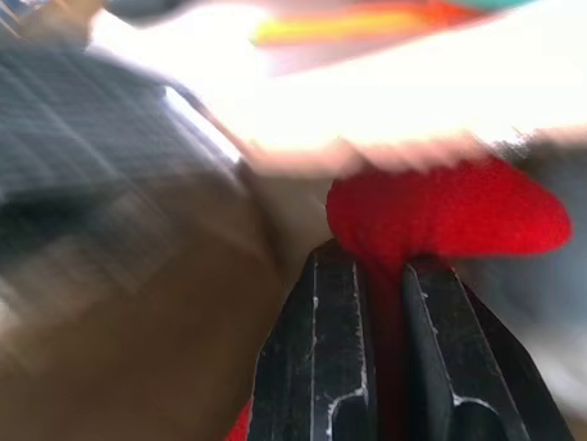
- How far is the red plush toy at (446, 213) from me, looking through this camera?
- Measured from the camera, the red plush toy at (446, 213) is 8.3 cm away.
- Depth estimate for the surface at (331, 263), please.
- The estimated depth of the surface at (331, 263) from the camera is 7.6 cm.
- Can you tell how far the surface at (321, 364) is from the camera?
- Looking through the camera, the surface at (321, 364) is about 6.2 cm away.
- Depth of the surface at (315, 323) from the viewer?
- From the look of it, the surface at (315, 323) is 6.6 cm from the camera.
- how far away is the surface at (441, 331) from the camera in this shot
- From the viewpoint of this photo, the surface at (441, 331) is 6.5 cm away.
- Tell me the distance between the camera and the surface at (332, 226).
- In this image, the depth of the surface at (332, 226) is roughly 8.4 cm.
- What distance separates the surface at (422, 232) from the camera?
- In camera coordinates, the surface at (422, 232) has a depth of 8.3 cm.
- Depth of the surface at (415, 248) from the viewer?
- In this image, the depth of the surface at (415, 248) is roughly 8.3 cm.
